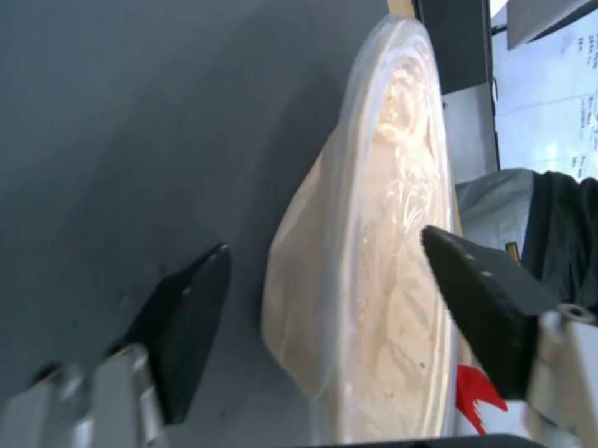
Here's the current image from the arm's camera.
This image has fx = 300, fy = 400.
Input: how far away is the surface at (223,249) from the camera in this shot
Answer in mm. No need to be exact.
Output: 115
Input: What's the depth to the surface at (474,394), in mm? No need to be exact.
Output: 538
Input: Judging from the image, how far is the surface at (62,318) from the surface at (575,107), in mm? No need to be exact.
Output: 2608
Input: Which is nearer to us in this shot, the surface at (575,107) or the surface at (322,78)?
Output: surface at (322,78)
